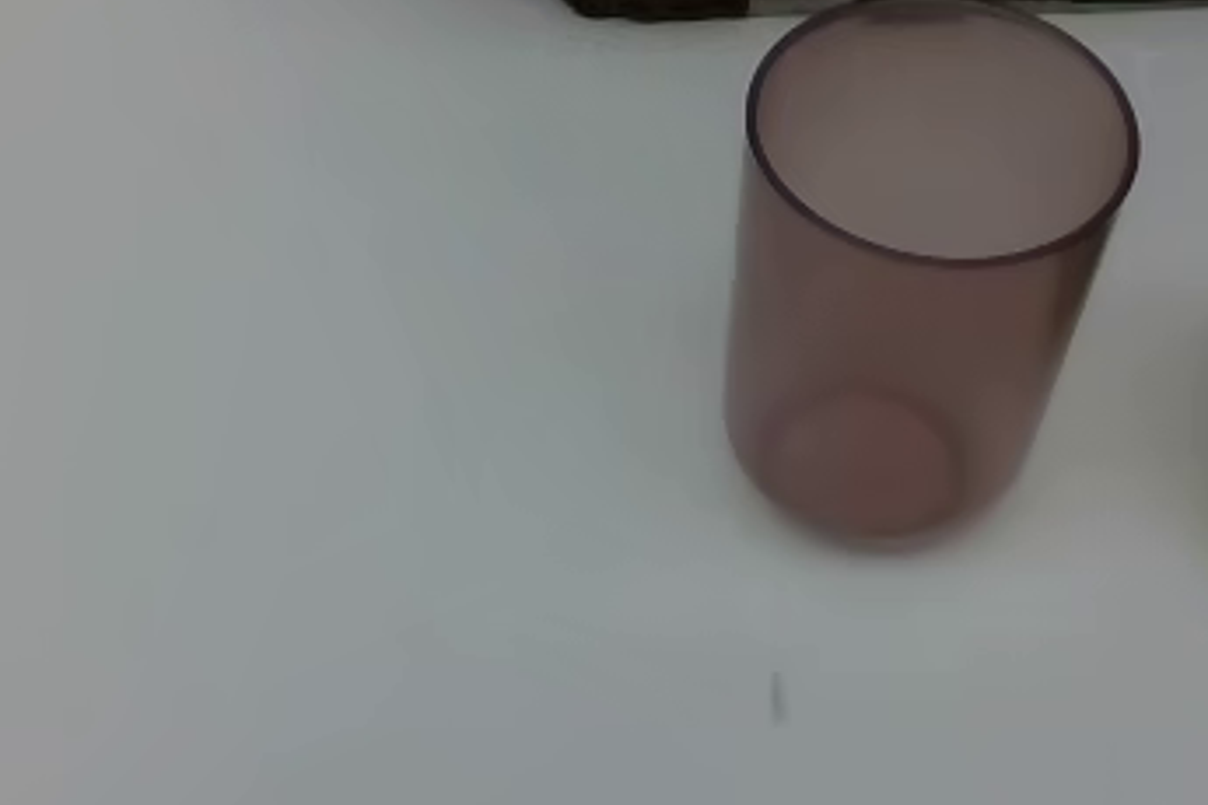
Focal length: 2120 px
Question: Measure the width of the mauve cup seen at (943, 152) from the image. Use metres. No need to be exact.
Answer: Just about 0.06 metres.

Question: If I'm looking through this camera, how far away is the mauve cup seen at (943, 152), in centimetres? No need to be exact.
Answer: The depth is 39 centimetres.

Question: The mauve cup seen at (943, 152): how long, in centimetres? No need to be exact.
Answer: Probably 11 centimetres.

